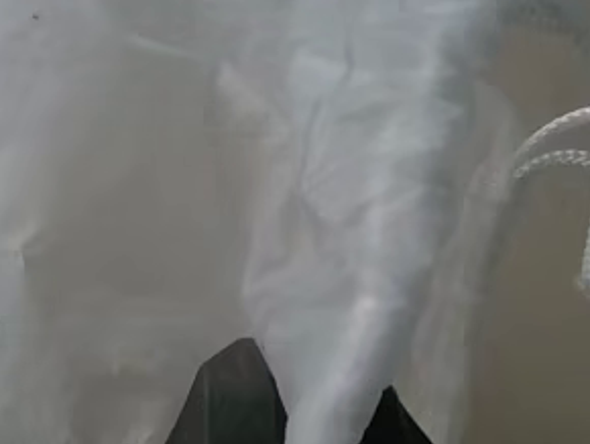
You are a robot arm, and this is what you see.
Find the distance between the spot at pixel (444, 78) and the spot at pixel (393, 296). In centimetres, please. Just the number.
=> 2.6
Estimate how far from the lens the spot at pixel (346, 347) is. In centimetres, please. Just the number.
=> 7.0
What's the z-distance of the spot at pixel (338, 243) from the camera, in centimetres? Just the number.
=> 7.8
